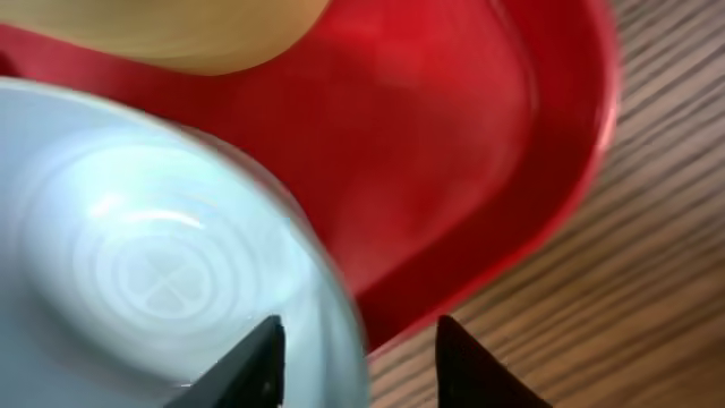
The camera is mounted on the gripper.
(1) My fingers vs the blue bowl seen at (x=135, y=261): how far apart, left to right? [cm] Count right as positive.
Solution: -6.5
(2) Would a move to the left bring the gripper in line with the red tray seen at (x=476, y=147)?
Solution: No
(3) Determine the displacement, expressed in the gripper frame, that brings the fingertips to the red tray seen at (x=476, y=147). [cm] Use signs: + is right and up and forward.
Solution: 3.5, 3.9, 3.7
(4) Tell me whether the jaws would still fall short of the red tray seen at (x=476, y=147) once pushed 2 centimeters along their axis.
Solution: Yes
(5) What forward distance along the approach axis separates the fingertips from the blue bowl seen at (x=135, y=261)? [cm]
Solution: 1.6
